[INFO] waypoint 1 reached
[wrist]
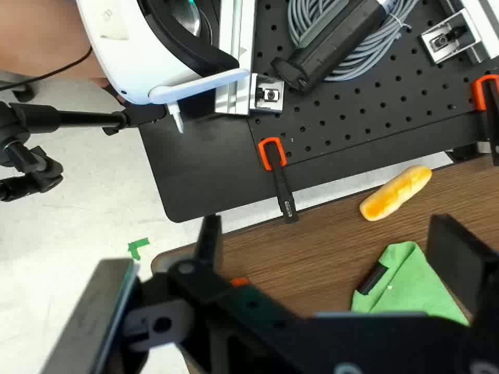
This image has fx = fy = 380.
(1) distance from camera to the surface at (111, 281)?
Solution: 10.5 centimeters.
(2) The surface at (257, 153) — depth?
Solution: 51.5 centimeters.
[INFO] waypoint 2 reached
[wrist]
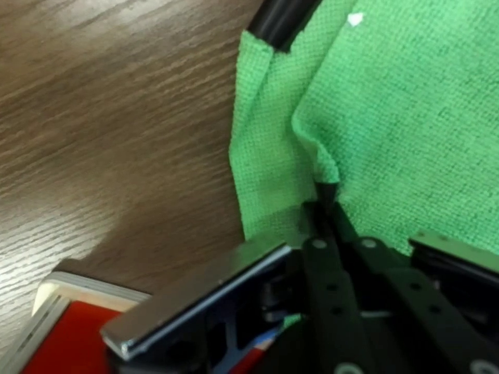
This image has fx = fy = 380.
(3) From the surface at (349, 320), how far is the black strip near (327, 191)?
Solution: 8.2 centimeters.
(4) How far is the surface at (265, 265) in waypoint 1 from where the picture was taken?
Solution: 53.2 centimeters.
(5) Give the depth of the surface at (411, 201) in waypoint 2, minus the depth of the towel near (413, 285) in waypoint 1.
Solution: -33.9 centimeters.
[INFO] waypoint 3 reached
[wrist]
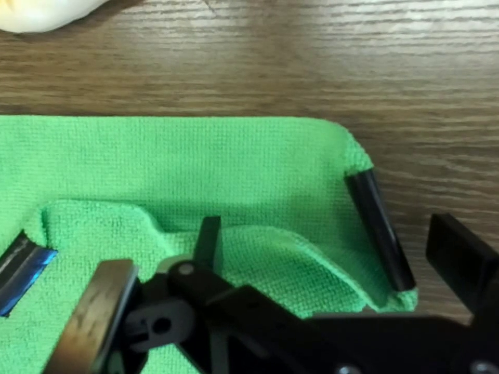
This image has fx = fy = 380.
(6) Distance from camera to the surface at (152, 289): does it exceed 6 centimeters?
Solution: Yes.
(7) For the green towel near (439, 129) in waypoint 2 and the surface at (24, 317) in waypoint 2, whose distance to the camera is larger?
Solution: The surface at (24, 317) in waypoint 2.
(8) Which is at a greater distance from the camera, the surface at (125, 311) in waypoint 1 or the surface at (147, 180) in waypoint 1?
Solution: The surface at (147, 180) in waypoint 1.
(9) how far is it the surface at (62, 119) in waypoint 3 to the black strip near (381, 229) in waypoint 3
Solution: 15.4 centimeters.
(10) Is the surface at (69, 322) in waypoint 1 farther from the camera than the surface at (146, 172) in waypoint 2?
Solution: No.
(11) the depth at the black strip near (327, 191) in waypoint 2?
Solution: 16.0 centimeters.
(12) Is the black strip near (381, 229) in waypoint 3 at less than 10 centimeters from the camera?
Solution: No.
